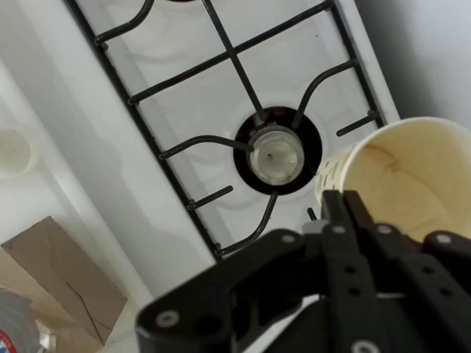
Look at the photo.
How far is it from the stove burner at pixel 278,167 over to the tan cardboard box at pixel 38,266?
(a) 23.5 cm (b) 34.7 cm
a
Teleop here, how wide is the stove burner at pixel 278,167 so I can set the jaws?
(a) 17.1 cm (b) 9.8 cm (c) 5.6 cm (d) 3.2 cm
b
